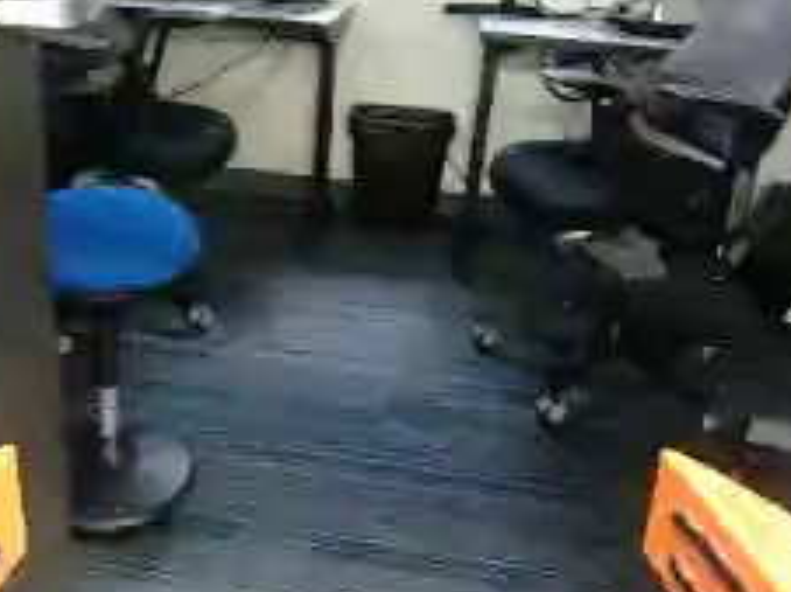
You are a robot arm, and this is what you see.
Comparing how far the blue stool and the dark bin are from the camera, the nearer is the blue stool.
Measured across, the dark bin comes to 31 cm.
